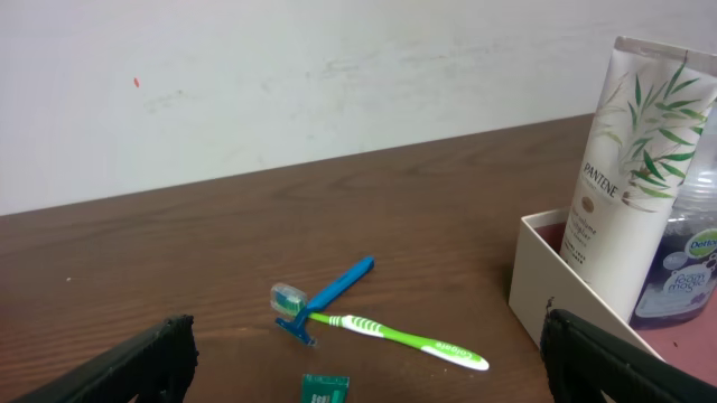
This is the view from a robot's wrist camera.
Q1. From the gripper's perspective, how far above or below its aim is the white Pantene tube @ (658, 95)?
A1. up: 4.2 cm

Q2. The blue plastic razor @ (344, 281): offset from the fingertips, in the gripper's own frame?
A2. left: 1.6 cm, down: 14.8 cm and forward: 20.7 cm

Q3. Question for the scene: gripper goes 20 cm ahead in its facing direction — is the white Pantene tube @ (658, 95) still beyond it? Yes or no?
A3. no

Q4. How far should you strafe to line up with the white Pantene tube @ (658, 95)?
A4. right: 14.3 cm

